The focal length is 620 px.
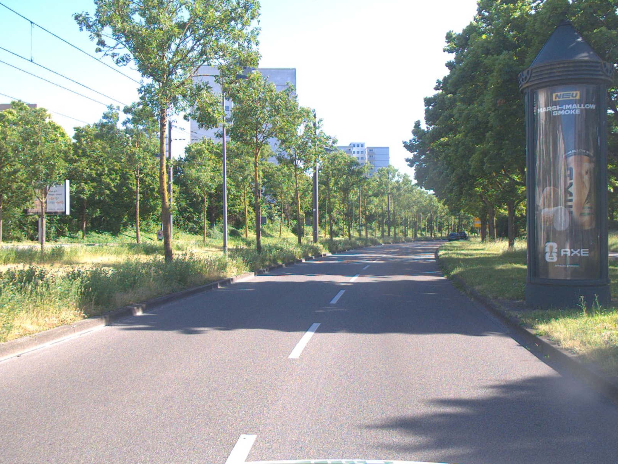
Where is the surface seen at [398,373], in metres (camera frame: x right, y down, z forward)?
(0.99, 1.49, 6.90)

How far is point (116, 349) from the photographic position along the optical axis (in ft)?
26.3

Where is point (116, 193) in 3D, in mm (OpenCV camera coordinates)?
(-21041, -3950, 68286)

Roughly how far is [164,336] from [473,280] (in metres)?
10.9

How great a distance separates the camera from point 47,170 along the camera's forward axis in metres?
26.8

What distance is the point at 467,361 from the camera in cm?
761

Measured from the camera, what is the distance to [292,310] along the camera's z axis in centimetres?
1210

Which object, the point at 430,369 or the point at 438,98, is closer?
the point at 430,369

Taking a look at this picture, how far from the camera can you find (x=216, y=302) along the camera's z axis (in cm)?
1309

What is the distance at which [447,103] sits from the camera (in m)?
24.5

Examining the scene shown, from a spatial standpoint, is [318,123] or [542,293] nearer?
[542,293]

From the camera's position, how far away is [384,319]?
11133mm

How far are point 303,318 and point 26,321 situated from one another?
14.8ft

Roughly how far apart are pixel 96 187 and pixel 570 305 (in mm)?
54036

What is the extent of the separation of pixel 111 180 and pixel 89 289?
5130 centimetres

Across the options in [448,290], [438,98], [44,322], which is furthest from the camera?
[438,98]

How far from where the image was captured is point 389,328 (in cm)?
1005

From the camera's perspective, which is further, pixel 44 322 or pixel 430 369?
pixel 44 322

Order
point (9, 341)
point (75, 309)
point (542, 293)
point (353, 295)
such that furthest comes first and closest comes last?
point (353, 295)
point (542, 293)
point (75, 309)
point (9, 341)

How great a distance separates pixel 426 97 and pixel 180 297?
60.0 feet

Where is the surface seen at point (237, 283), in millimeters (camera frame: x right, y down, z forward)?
(-2020, 1386, 17555)

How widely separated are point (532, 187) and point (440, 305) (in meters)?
3.10

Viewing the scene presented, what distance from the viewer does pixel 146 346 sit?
26.8 feet
